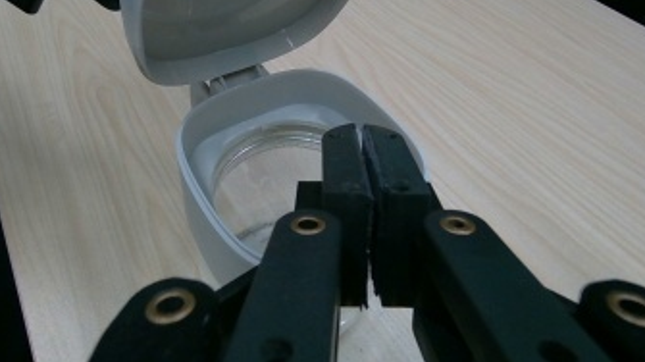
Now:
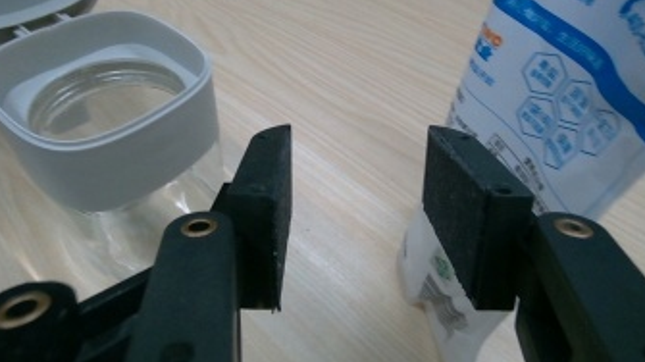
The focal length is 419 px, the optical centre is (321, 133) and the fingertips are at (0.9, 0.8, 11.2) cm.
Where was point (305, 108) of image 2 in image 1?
[453, 177]
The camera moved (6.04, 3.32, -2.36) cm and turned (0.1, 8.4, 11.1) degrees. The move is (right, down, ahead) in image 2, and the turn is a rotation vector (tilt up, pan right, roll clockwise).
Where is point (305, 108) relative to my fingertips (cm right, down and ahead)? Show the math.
Same point in image 1: (453, 177)
Lens distortion: small
Corrected for the turn = (453, 177) rotated by (-0.1, -8.4, -11.1) degrees = (394, 157)
Parallax in x = 394 − 305 = 89 px
Pixels from centre = 394 − 321 = 73 px
Depth = (focal length × move right − pixels from centre × move ahead) ÷ parallax = (419 × 6.04 − 73 × (-2.36)) ÷ 89 = (2530.76 − (-172.28)) ÷ 89 = 2703.04 ÷ 89 = 30.4 cm
Right of the camera = (x − centre x) × depth ÷ focal length = (305 − 321) × 30.4 ÷ 419 = -1.2 cm
Down from the camera = (y − centre y) × depth ÷ focal length = (108 − 133) × 30.4 ÷ 419 = -1.8 cm
Offset = (right, down, depth) − fingertips = (-1.2, -1.8, 30.4) − (0.9, 0.8, 11.2) = (-2.1, -2.6, 19.2) cm
Between the fingers? no
